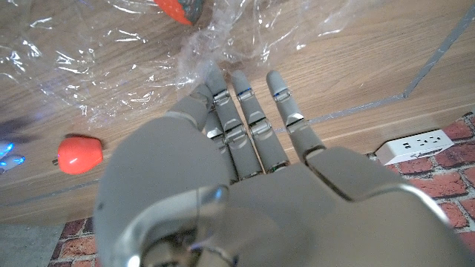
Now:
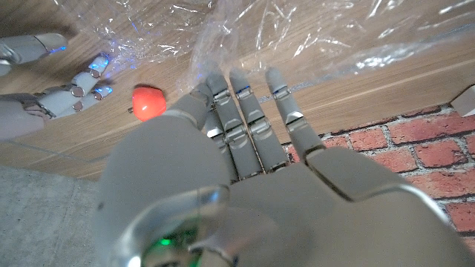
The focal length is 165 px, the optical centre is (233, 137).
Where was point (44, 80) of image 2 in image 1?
out of view
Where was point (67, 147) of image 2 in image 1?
out of view
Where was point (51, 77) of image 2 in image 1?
out of view
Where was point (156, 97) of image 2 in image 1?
[90, 148]
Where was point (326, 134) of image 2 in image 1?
hidden
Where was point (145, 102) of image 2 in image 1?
[75, 154]
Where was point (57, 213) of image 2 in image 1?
out of view
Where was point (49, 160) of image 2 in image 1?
out of view
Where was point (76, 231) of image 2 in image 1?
out of view
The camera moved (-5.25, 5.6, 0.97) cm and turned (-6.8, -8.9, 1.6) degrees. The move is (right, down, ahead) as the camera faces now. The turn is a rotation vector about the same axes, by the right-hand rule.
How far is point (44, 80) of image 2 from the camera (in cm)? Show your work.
Same point in image 1: out of view, so can't triangulate
Depth by eye ≈ 27.8 cm
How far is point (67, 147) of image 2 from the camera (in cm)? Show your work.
Same point in image 1: out of view, so can't triangulate
Depth by eye ≈ 48.6 cm
